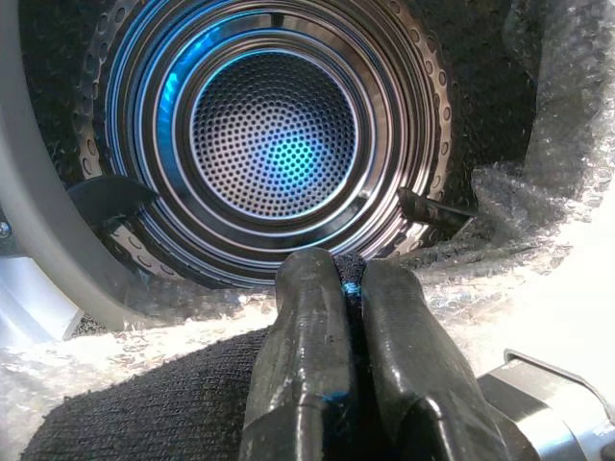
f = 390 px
Q: From the camera, how far is the surface at <112, 36>? (Unit: millimeters)
A: ~563 mm
Q: Along the viewing direction, how far away is the surface at <193, 76>? (Unit: millimeters)
A: ~695 mm
Q: Is the camera more than 500 mm away from the surface at <264, 311>? Return a boolean.
A: false
Q: If you measured from the camera, would the surface at <443, 79> or the surface at <233, 228> be closer?
A: the surface at <443, 79>
Q: Using depth, how far is the surface at <193, 76> from the surface at <233, 228>? (Unit: millimeters)
A: ~286 mm
Q: Estimate the distance from the camera to the surface at <226, 207>. (Unit: millimeters)
A: ~767 mm
Q: the depth at the surface at <377, 237>? (Unit: millimeters)
A: ~721 mm
